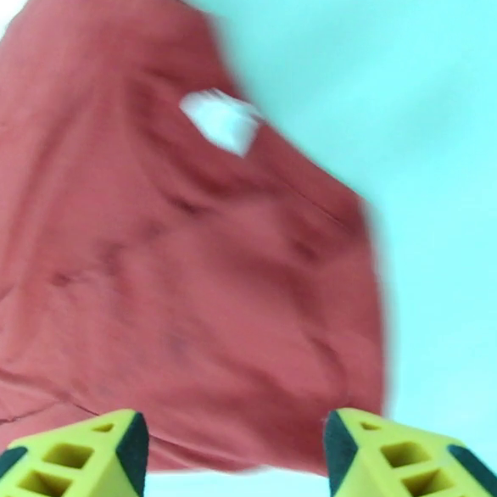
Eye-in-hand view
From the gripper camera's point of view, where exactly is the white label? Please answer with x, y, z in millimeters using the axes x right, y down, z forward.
-13, -70, 183

